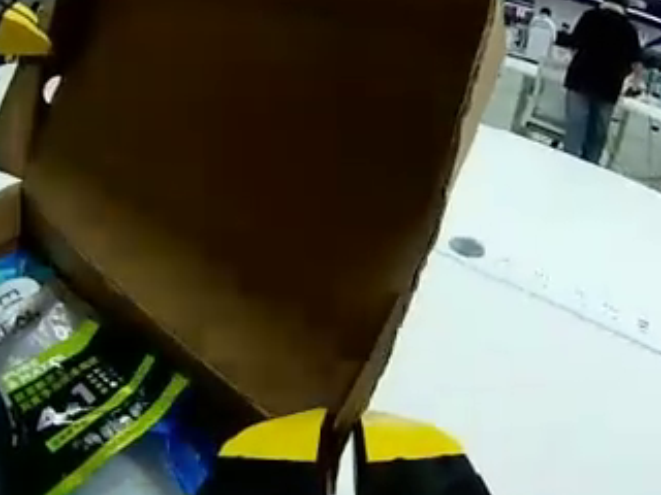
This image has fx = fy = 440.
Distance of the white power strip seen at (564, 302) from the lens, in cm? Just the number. 37.8
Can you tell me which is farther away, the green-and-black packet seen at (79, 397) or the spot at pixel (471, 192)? spot at pixel (471, 192)
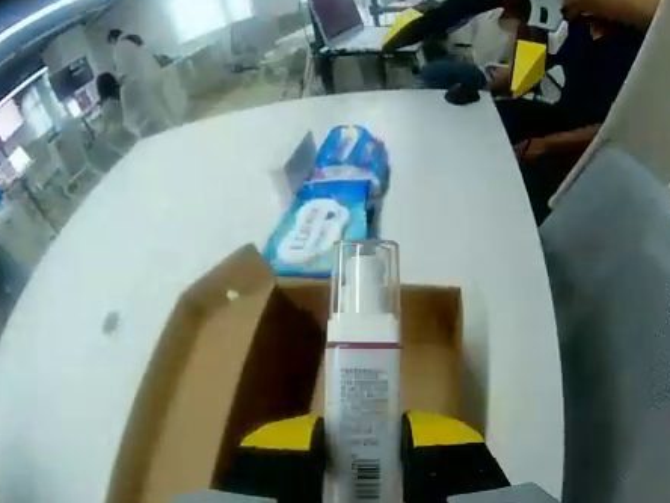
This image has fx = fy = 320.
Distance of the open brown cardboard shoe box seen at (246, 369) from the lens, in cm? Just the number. 22.1
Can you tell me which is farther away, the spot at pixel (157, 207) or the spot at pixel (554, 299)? spot at pixel (157, 207)
